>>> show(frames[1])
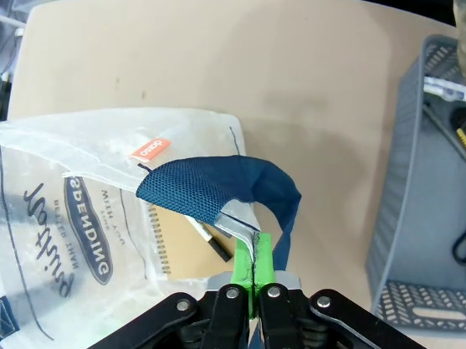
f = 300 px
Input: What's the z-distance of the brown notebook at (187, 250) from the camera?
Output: around 32.8 cm
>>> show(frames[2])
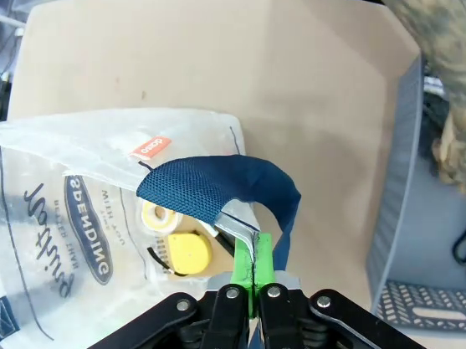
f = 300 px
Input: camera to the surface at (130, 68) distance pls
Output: around 34.8 cm
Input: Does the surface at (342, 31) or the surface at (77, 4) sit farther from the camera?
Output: the surface at (77, 4)
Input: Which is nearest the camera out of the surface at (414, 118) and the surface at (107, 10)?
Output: the surface at (414, 118)
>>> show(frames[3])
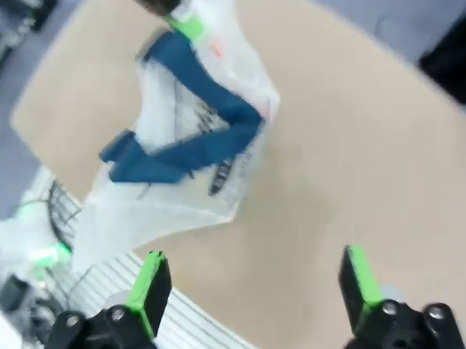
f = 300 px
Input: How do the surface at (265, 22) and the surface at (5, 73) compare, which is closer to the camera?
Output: the surface at (265, 22)
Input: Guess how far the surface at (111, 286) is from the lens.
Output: around 63.5 cm
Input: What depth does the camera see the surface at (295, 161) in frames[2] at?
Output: around 29.9 cm
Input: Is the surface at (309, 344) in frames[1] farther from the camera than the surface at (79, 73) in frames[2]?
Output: no
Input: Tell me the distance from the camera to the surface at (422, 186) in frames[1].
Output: around 25.2 cm
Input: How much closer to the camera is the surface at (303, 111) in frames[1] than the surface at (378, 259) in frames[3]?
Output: 11.3 cm
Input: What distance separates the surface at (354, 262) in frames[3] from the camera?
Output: around 10.8 cm
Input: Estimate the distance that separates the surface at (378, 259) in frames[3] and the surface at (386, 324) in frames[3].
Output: around 38.1 cm
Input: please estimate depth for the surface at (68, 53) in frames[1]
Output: around 37.8 cm
